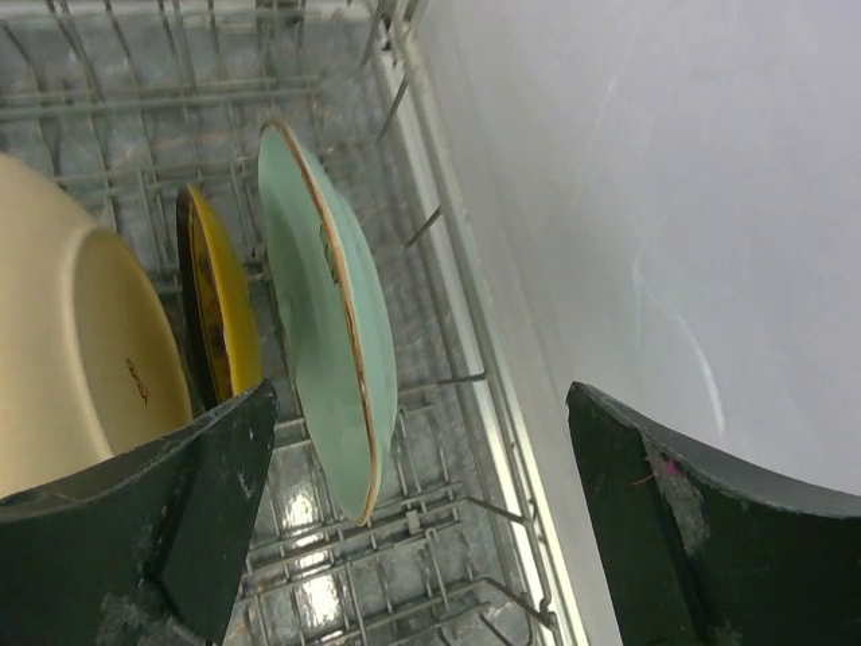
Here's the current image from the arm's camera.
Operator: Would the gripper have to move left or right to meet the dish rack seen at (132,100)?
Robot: left
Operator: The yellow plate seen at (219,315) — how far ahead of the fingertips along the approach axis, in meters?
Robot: 0.062 m
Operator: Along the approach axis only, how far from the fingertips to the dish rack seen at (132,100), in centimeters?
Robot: 26.9 cm
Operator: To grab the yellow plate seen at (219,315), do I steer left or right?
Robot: left
